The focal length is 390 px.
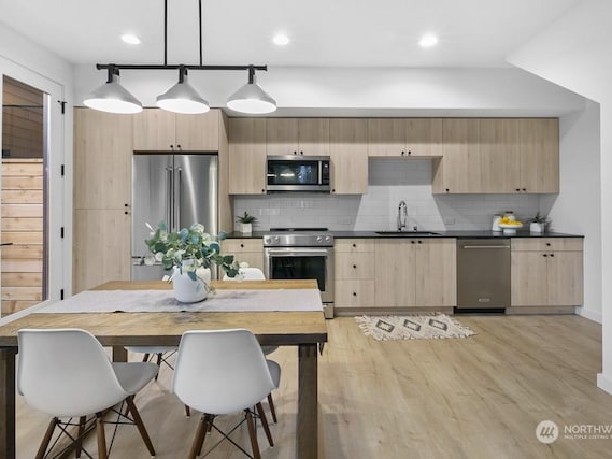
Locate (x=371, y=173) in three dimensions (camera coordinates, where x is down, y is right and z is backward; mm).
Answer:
(-738, 864, -5101)

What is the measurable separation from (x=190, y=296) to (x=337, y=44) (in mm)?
2784

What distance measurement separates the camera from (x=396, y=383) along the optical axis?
2.80 metres

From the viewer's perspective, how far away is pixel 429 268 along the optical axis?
14.8 feet

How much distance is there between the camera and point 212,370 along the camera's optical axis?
1.52 m

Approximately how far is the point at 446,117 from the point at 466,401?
132 inches

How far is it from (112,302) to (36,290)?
2.13 m

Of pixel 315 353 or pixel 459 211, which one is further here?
pixel 459 211

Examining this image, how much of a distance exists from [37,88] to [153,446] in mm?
3416

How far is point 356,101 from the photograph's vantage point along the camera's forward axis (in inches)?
167

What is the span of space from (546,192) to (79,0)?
521 centimetres

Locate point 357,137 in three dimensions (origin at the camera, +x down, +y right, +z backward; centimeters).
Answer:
(-112, 63, -469)

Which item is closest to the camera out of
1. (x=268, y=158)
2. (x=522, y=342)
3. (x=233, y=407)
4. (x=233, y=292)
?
(x=233, y=407)

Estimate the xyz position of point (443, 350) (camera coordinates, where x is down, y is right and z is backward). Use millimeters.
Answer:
(1076, 1218, -3427)

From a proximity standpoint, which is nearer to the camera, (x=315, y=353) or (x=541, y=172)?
(x=315, y=353)

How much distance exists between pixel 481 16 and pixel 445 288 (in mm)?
2781

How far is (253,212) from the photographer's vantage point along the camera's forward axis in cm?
503

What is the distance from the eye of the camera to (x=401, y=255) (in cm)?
448

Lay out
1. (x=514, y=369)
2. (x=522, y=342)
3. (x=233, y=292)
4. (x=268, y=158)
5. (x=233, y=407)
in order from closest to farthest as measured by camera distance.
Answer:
(x=233, y=407), (x=233, y=292), (x=514, y=369), (x=522, y=342), (x=268, y=158)

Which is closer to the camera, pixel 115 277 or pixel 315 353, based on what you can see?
pixel 315 353

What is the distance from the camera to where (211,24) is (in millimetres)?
3254

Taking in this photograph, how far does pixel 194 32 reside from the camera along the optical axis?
3.41 meters

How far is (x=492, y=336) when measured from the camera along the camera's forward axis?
3793 mm
